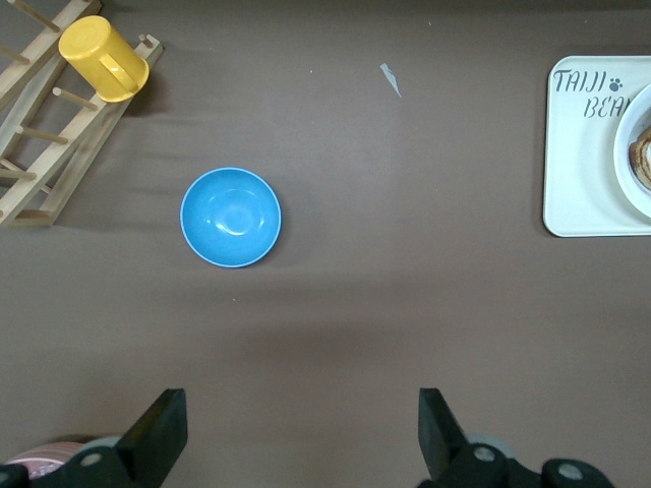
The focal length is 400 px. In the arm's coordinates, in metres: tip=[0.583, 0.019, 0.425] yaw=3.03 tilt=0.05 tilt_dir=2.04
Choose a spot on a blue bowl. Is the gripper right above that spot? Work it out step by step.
Blue bowl: pixel (229, 207)
Where the gripper would land: (313, 252)
Error right in the image ~ -0.118 m
Error up in the image ~ 0.068 m
Image right, in the arm's axes = (cos(yaw), sin(yaw)) = (cos(3.03), sin(3.03)) = (-0.994, 0.111)
Image up, in the arm's axes = (-sin(yaw), cos(yaw)) = (-0.111, -0.994)
Move = error right * image right + error up * image up = -0.118 * (-0.994, 0.111) + 0.068 * (-0.111, -0.994) = (0.110, -0.081) m
Target = tip + move = (0.583, 0.019) + (0.110, -0.081) = (0.693, -0.062) m
Distance to move = sqrt(0.110**2 + (-0.081)**2) = 0.137 m
Lined up (within 0.02 m)? 0.137 >= 0.02, so no
